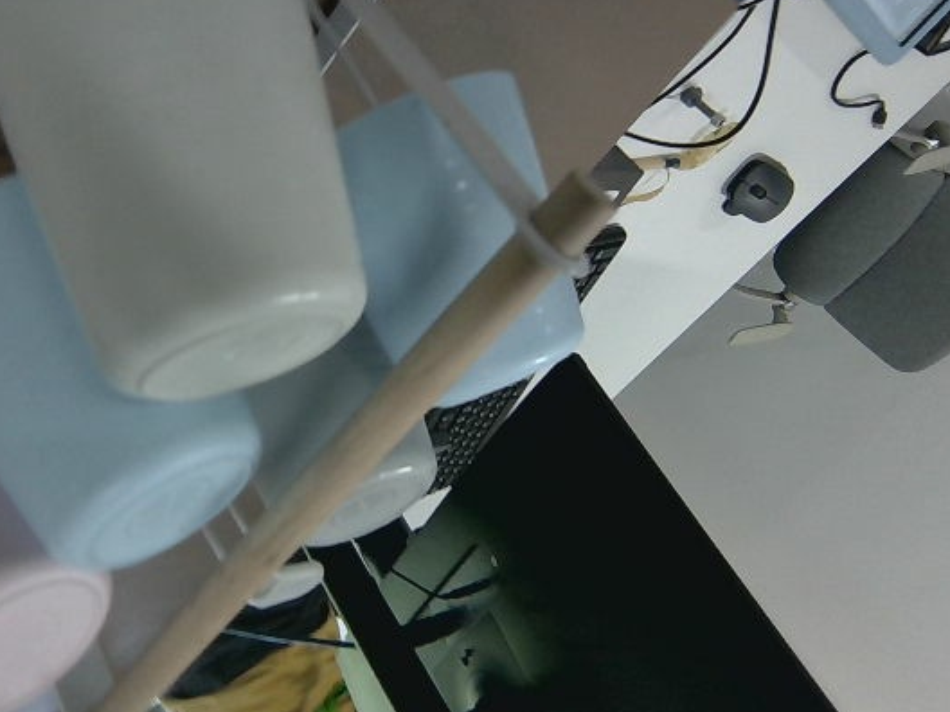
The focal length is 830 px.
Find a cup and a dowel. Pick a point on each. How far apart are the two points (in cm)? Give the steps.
Cup: pixel (143, 31), depth ≈ 15.9 cm
Dowel: pixel (574, 213), depth ≈ 17.1 cm
Gap across the image ≈ 9.2 cm
Depth gap = 17.1 - 15.9 = 1.2 cm
Distance = sqrt(gap across the image^2 + depth gap^2) = sqrt(9.2^2 + 1.2^2) = 9.3 cm
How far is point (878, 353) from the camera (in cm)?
192.6
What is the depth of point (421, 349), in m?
0.192
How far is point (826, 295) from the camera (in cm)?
195.9
